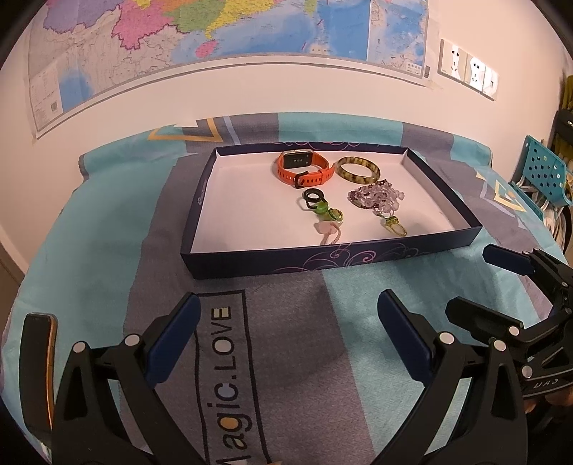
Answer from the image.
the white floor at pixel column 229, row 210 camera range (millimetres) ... 224
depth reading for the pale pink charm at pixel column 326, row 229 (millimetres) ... 206
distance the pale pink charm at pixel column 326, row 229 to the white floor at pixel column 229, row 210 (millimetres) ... 102
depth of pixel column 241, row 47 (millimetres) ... 258
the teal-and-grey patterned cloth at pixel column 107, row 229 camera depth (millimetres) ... 201
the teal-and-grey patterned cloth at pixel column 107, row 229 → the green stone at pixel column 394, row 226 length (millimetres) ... 330
